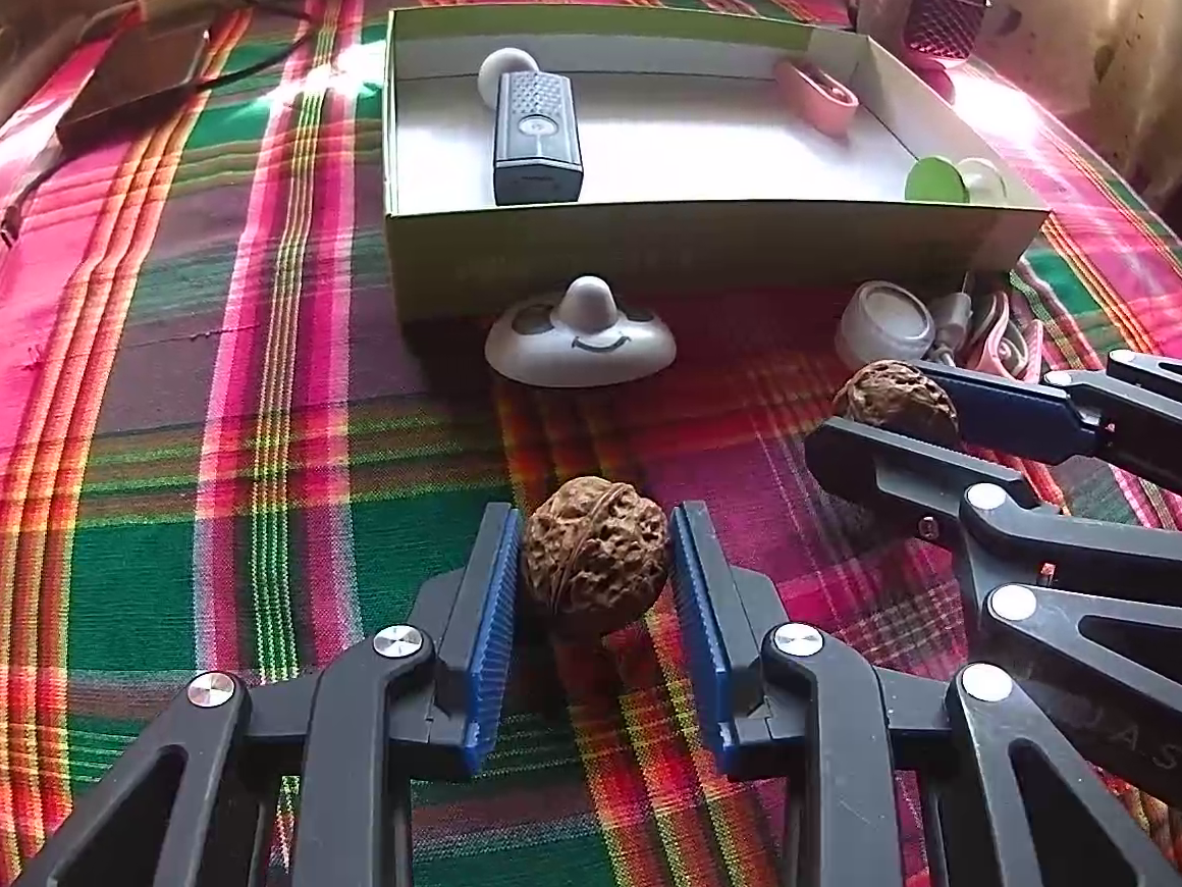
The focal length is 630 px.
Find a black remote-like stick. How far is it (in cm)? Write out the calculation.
Position in the image: (539, 148)
Edges: (495, 138), (578, 138)
Apparent span = 578 - 495 = 83 px
Actual span ~ 2.6 cm
Depth = focal length * actual span / apparent span = 630 * 2.6 / 83 = 19.7 cm
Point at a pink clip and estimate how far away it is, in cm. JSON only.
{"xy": [810, 89], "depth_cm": 25.8}
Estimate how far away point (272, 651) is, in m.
0.10
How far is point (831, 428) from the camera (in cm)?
13.1
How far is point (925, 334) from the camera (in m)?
0.16
